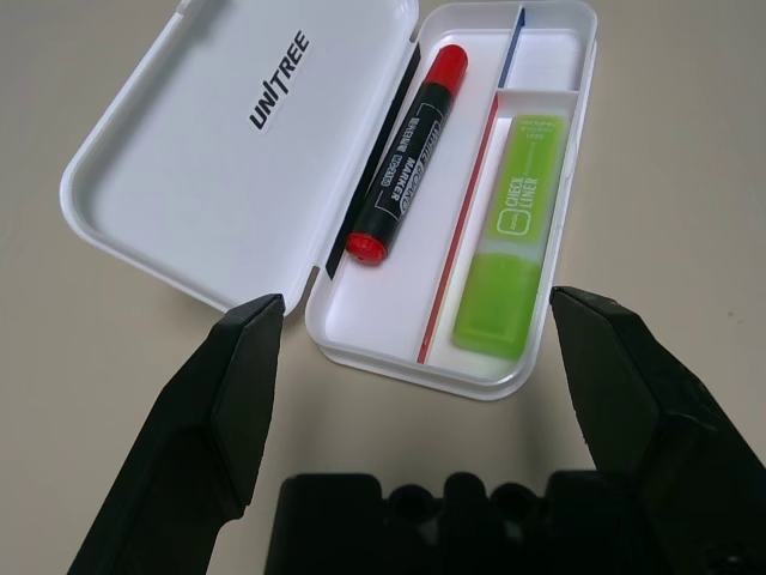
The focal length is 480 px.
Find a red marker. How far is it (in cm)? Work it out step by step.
Position in the image: (407, 155)
Edge pixels: (391, 145), (427, 163)
Apparent size = sqrt((427 - 391)**2 + (163 - 145)**2) = 40 px
Actual size ~ 1.7 cm
Depth = focal length * actual size / apparent size = 480 * 1.7 / 40 = 20.4 cm
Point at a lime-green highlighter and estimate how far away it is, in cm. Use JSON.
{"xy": [511, 236], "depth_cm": 18.1}
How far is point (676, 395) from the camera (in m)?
0.08
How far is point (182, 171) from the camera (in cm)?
16.7
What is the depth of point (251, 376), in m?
0.10
